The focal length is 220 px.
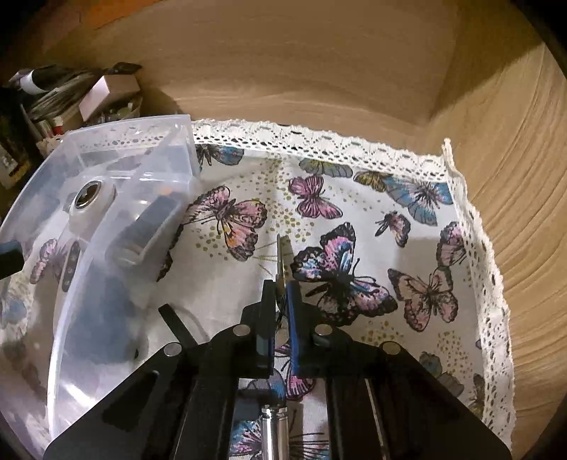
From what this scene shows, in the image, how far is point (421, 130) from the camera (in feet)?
0.789

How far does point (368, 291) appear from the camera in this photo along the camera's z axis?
5.66 inches

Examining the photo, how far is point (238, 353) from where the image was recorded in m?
0.071

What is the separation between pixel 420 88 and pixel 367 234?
224 millimetres

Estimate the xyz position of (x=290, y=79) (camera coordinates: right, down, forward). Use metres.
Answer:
(0.015, -0.199, 0.227)

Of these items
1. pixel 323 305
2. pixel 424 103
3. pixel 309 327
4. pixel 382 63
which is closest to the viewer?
pixel 309 327

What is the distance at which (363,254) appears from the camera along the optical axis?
160 millimetres

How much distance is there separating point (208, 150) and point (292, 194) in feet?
0.344

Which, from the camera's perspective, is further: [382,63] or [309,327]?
[382,63]

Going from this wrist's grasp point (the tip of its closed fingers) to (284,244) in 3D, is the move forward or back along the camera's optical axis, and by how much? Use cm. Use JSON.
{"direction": "forward", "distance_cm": 3.4}

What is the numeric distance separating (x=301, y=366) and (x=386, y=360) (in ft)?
0.100

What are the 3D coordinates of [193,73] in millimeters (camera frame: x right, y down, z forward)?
(-117, -221, 223)

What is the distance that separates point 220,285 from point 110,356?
9.7 cm

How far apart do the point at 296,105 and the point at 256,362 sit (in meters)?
0.292

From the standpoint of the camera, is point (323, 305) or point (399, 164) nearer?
point (323, 305)

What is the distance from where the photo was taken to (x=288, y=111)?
0.266 metres

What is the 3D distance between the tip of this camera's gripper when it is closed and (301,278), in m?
0.024

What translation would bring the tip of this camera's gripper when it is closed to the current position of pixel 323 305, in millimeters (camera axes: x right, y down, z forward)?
(28, 10, 8)

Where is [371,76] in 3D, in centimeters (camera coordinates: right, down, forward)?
(11.6, -20.0, 20.3)

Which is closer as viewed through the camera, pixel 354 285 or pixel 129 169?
pixel 354 285

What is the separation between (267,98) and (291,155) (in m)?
0.111

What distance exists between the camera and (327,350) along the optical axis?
0.071 meters

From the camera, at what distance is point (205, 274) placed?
144mm

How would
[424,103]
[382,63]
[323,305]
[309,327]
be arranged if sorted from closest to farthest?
[309,327] < [323,305] < [382,63] < [424,103]

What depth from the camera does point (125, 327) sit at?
0.356 ft

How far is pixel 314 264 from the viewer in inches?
6.11

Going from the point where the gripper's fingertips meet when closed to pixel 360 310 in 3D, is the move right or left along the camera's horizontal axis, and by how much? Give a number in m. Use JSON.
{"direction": "right", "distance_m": 0.055}
